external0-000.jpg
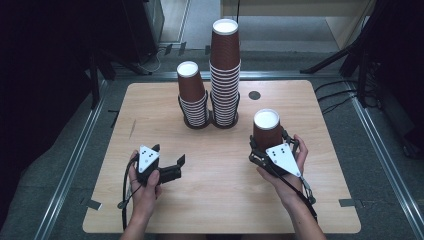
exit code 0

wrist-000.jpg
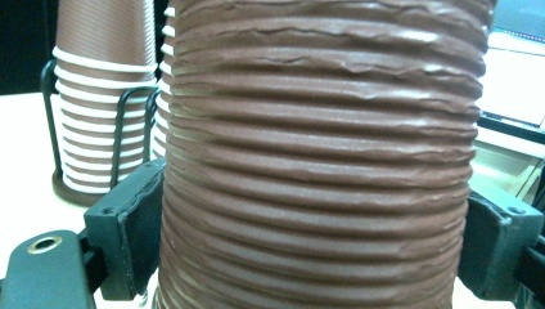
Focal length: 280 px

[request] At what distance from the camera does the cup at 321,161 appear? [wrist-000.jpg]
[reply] 1.9 inches
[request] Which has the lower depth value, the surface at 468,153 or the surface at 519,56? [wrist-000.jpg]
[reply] the surface at 468,153
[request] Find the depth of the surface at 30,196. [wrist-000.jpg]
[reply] 11.1 inches
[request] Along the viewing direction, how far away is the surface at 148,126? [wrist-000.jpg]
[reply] 10.6 inches
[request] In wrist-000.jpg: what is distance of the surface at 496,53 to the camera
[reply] 61.3 inches
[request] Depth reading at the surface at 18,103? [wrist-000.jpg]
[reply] 19.0 inches
